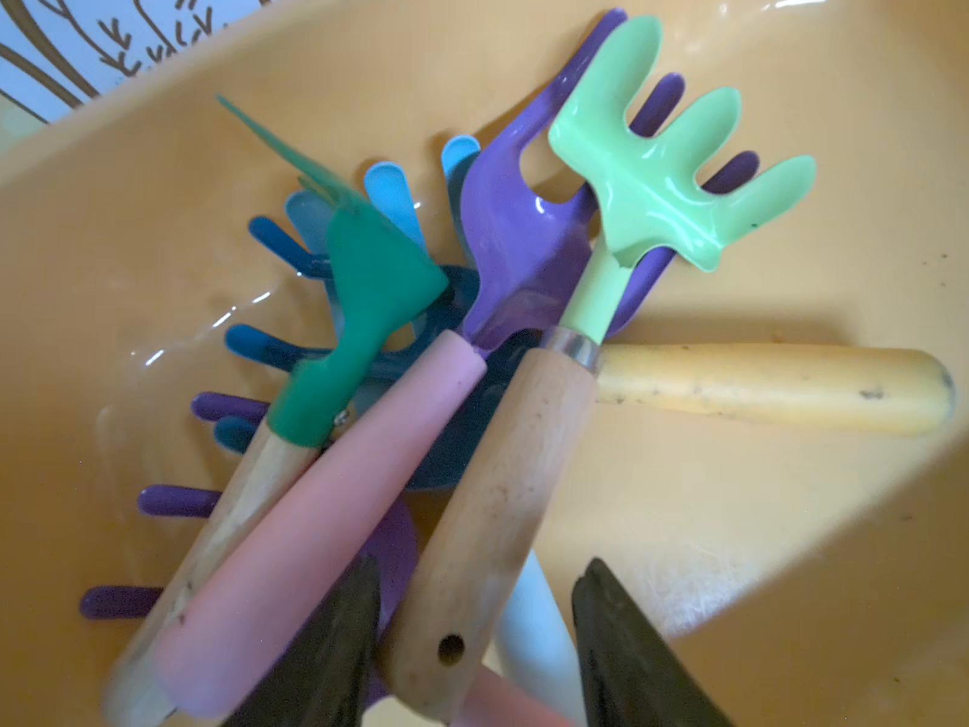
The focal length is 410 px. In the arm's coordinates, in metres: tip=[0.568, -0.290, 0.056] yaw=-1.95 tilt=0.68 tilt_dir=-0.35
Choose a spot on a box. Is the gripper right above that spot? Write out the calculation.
Box: pixel (833, 565)
Where the gripper would land: (470, 580)
Offset right in the image ≈ 0.114 m
Offset up in the image ≈ -0.007 m, after correcting for the viewing angle (in raw pixels, the point is above the landing spot)
Image right, in the arm's axes = (cos(yaw), sin(yaw)) = (cos(-1.95), sin(-1.95)) = (-0.370, -0.929)
Image up, in the arm's axes = (-sin(yaw), cos(yaw)) = (0.929, -0.370)
Move = offset right · image right + offset up · image up = 0.114 · (-0.370, -0.929) + (-0.007) · (0.929, -0.370) = (-0.049, -0.103) m
Target = tip + move = (0.568, -0.290) + (-0.049, -0.103) = (0.519, -0.393) m
Length of the move = √((-0.049)² + (-0.103)²) = 0.114 m
Lined up (within 0.02 m)? 0.114 ≥ 0.02, so no
